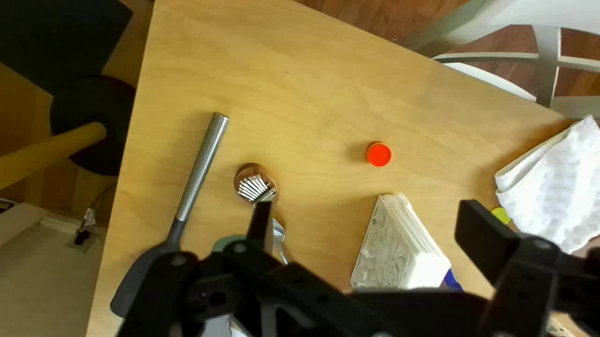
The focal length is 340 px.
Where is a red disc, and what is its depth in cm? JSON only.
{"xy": [379, 154], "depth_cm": 47.6}
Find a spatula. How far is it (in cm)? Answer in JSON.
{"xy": [176, 231], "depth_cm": 49.5}
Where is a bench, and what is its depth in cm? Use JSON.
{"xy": [304, 94], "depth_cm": 45.8}
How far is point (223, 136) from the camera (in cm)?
47.7
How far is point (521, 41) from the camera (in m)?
1.19
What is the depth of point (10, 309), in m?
1.06
